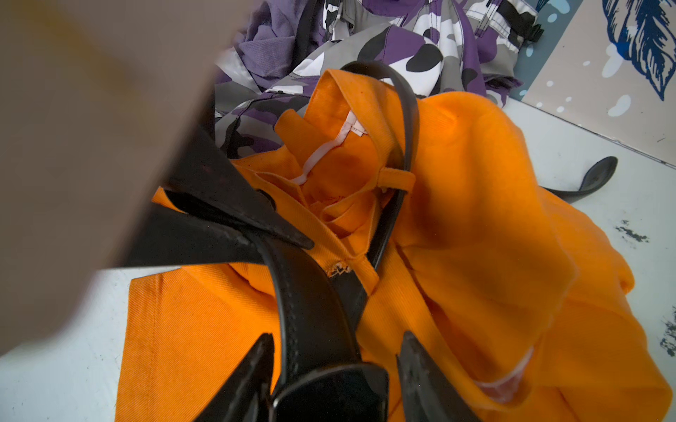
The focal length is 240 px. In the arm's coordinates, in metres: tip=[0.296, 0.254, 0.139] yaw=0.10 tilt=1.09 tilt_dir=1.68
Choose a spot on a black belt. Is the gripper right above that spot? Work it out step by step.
Black belt: pixel (310, 310)
Going straight down, the gripper lands at: (337, 343)
Gap right in the image ≈ -0.009 m
Gap up in the image ≈ 0.007 m
Image right, in the arm's axes = (cos(yaw), sin(yaw)) = (cos(0.10), sin(0.10)) = (0.995, 0.100)
Image up, in the arm's axes = (-sin(yaw), cos(yaw)) = (-0.100, 0.995)
Move = gap right × image right + gap up × image up = -0.009 × (0.995, 0.100) + 0.007 × (-0.100, 0.995) = (-0.010, 0.006) m
Goal = tip + move = (0.296, 0.254) + (-0.010, 0.006) = (0.286, 0.260) m
Distance to move = √((-0.010)² + 0.006²) = 0.012 m
Lined up (within 0.02 m)? 0.012 < 0.02, so yes
